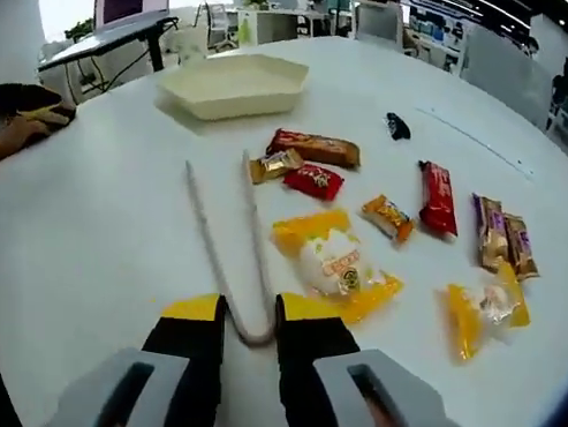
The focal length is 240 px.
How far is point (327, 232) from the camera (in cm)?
13.8
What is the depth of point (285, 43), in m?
0.648
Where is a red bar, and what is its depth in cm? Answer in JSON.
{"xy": [312, 147], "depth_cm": 20.5}
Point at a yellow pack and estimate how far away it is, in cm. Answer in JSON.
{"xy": [334, 260], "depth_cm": 12.3}
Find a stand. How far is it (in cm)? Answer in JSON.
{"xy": [156, 49], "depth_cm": 64.6}
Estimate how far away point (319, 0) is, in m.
3.194
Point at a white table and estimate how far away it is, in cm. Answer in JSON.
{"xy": [98, 231], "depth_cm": 15.4}
